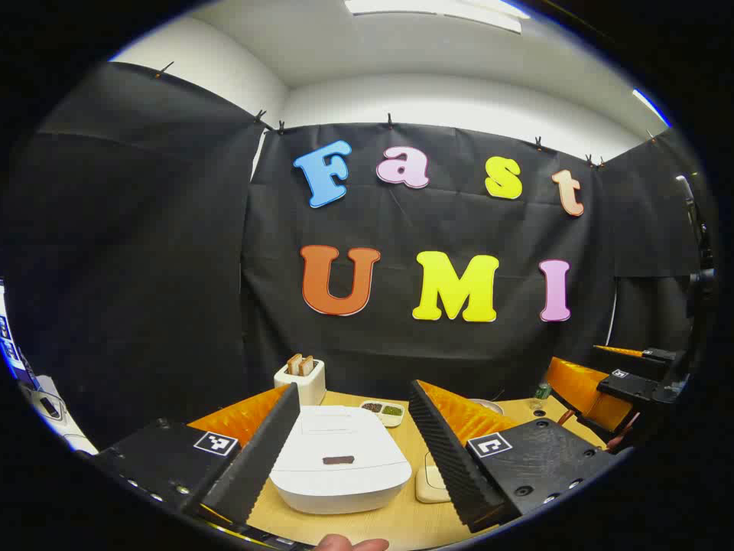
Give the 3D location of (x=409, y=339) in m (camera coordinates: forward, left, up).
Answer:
(0.855, -0.156, -0.265)

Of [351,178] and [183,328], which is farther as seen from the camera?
[351,178]

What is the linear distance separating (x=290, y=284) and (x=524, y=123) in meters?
1.46

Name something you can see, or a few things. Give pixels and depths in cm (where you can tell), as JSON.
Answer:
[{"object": "white rice cooker", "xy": [339, 458]}, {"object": "toaster", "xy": [303, 383], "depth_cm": 56.9}, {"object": "small divided dish", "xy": [382, 412], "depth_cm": 64.2}]

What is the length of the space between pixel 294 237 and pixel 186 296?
1.599ft

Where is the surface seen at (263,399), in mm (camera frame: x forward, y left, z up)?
(108, 56, -76)

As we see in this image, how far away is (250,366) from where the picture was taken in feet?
2.89

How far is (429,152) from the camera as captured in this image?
0.91 metres

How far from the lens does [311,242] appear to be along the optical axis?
91.9 cm

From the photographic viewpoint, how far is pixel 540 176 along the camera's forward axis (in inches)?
30.87

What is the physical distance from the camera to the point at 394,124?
933mm

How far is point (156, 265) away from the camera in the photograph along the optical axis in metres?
0.53

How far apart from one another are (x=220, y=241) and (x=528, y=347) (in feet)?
4.19

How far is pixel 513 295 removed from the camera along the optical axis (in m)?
0.82

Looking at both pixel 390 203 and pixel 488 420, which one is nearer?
pixel 488 420

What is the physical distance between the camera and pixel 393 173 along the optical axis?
36.05 inches

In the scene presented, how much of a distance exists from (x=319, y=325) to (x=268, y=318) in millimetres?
209
